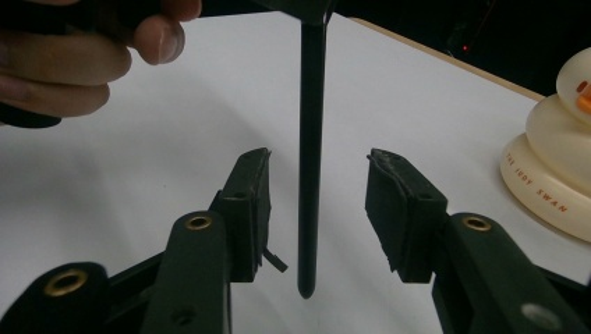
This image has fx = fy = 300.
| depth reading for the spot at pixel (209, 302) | 4.9 cm |
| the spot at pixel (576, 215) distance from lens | 17.7 cm |
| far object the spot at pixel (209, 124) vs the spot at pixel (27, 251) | the spot at pixel (209, 124) |
